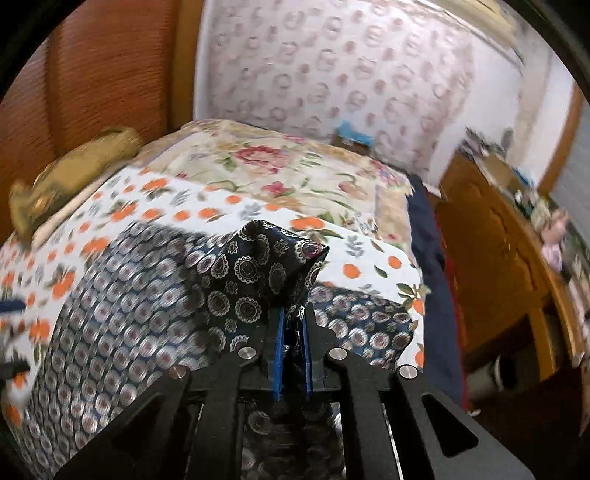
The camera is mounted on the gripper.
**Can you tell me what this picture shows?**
A black gripper holds up part of a dark patterned cloth over a bed with floral and orange-print covers, with a patterned curtain and wooden furniture behind.

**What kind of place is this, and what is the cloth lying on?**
It looks like a bedroom, with the cloth lying on a bed covered in printed fabric.

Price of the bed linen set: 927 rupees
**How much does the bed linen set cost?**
The bed linen set costs 927 rupees.

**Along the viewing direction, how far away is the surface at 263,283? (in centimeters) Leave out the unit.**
12.6

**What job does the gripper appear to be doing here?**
Handling patterned cloth, perhaps folding it

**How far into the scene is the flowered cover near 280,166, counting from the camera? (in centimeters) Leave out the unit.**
83.0

